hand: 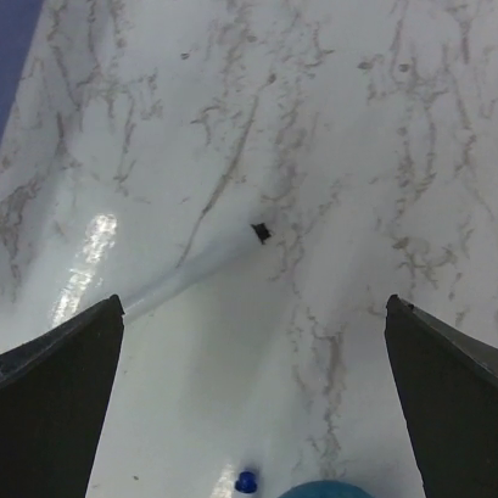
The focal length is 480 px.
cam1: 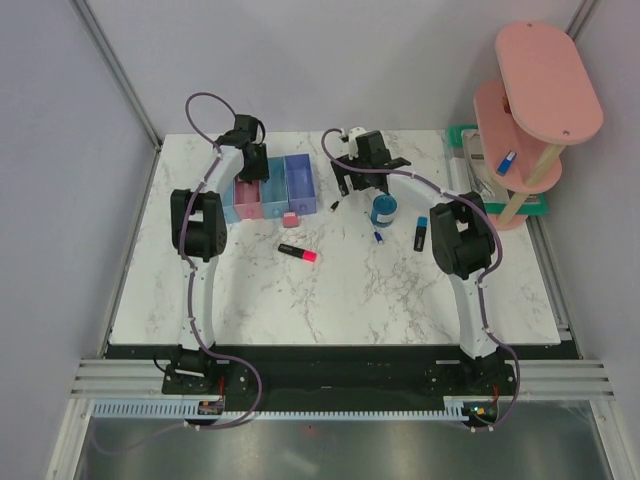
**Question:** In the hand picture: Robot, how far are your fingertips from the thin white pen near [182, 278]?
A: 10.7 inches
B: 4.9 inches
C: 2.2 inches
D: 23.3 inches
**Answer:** C

